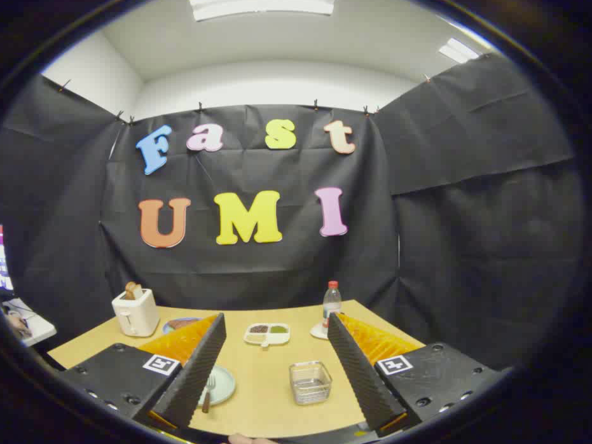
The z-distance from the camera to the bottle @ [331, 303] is 619 mm.
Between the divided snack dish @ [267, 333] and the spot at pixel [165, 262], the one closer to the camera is the divided snack dish @ [267, 333].
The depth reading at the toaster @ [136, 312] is 441 mm.
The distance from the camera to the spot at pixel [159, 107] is 1064 mm.
